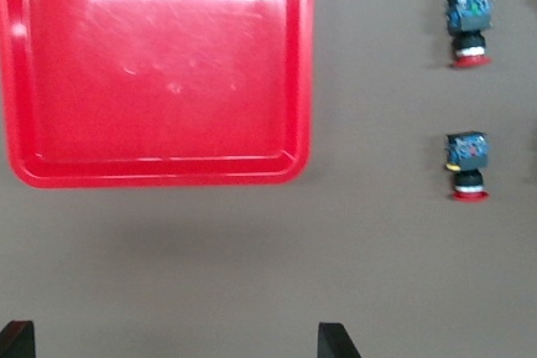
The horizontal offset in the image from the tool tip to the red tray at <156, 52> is 0.048 m left.
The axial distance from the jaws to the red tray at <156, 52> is 0.390 m.
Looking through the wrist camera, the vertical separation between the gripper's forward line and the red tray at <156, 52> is 0.140 m up.
